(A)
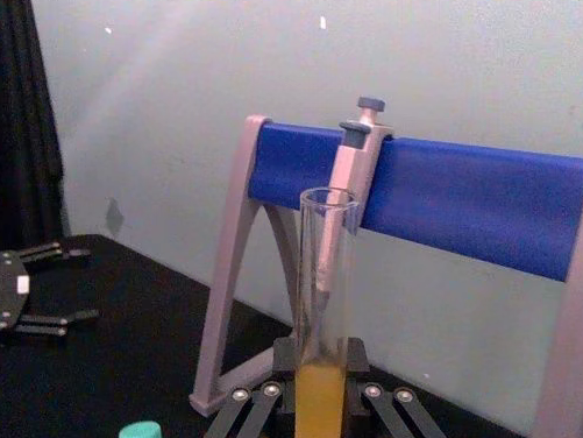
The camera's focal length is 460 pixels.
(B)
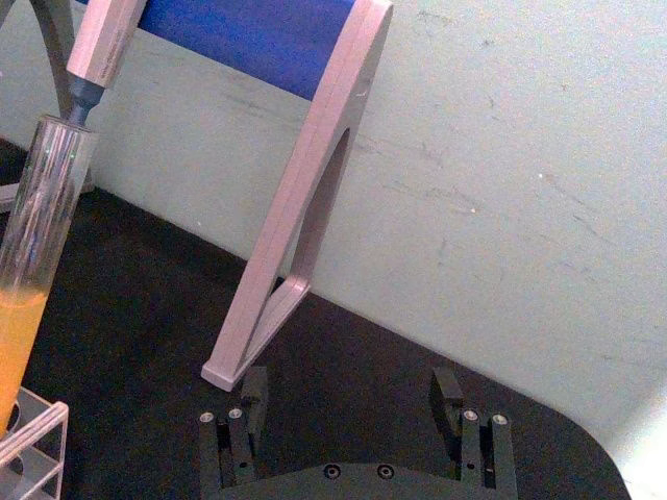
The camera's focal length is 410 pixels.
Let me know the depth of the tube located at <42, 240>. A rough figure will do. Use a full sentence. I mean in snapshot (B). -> The distance from the camera to the tube located at <42, 240> is 0.15 m.
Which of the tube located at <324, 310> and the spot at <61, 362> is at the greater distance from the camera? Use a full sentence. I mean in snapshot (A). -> When the tube located at <324, 310> and the spot at <61, 362> are compared by camera distance, the farther is the spot at <61, 362>.
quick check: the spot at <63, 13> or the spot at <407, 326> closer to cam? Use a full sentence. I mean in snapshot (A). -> Of the spot at <63, 13> and the spot at <407, 326>, nearest the camera position is the spot at <407, 326>.
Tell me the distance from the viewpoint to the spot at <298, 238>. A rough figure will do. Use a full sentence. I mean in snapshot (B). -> The spot at <298, 238> appears at a camera distance of 0.39 m.
